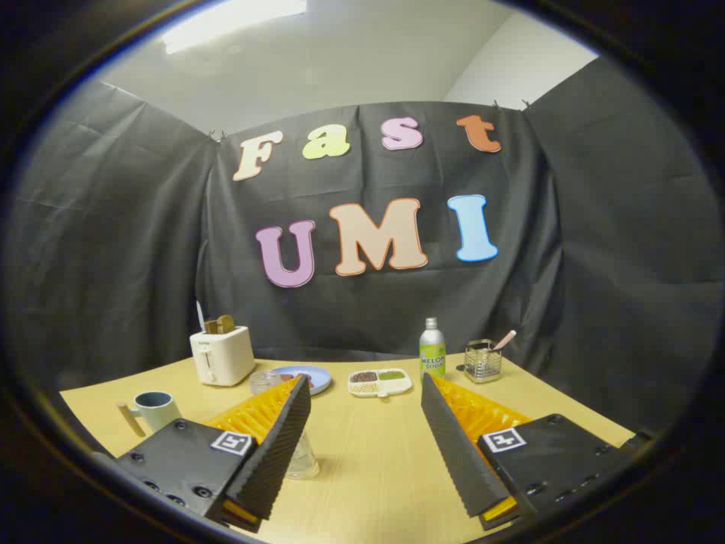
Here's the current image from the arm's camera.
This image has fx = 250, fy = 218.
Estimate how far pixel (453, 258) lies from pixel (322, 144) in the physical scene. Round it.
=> Somewhere around 89 cm.
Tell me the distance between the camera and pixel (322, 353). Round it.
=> About 101 cm from the camera.
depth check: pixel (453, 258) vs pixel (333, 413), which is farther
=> Pixel (453, 258) lies farther out.
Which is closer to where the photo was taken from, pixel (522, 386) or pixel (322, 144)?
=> Pixel (522, 386), I think.
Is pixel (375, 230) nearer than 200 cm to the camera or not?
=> yes
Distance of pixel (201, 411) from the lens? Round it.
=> Approximately 39 cm.
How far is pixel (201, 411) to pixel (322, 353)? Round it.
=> Around 66 cm.
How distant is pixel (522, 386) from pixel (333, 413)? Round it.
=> Approximately 44 cm.
